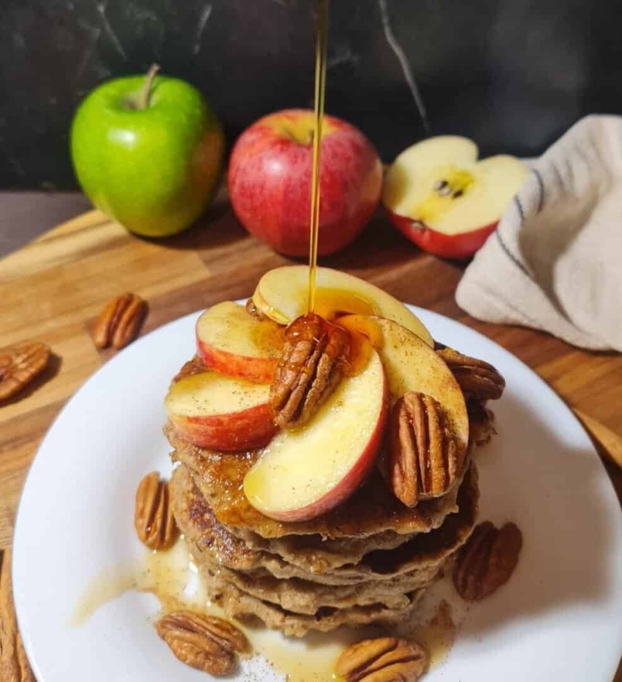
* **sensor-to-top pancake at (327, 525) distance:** 33 cm.
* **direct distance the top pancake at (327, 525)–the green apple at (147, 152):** 23 cm.
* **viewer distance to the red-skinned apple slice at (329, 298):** 37 cm.
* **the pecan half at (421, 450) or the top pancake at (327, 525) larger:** The top pancake.
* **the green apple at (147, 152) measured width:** 7 cm.
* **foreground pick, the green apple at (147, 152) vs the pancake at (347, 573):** The pancake.
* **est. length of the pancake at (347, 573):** 9 cm.
